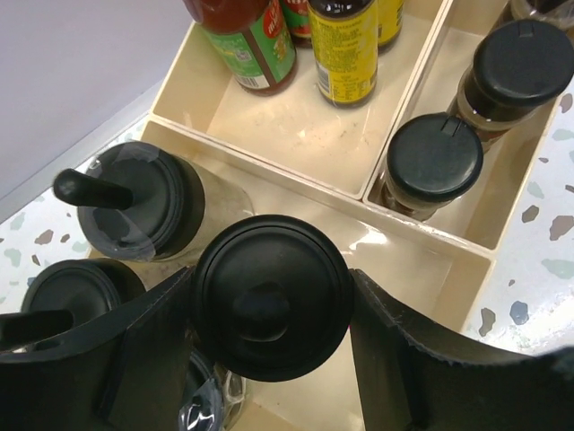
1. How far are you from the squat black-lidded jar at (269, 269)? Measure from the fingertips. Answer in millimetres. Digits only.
28
